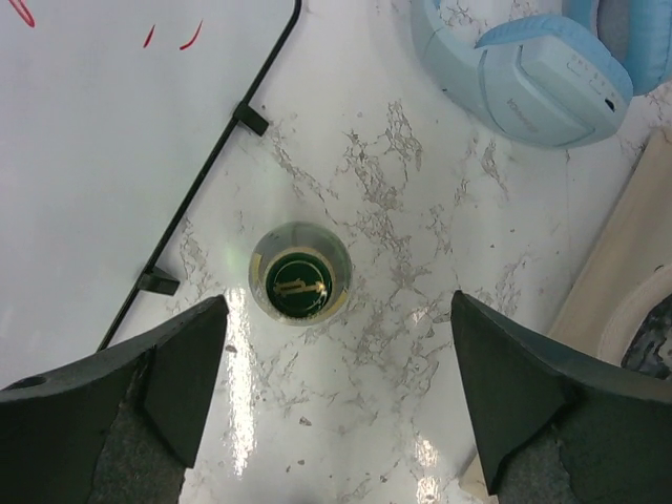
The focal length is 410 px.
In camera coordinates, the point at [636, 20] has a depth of 28 centimetres.
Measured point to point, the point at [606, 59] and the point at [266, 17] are 24 centimetres apart.
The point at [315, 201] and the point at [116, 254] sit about 15 centimetres from each other.
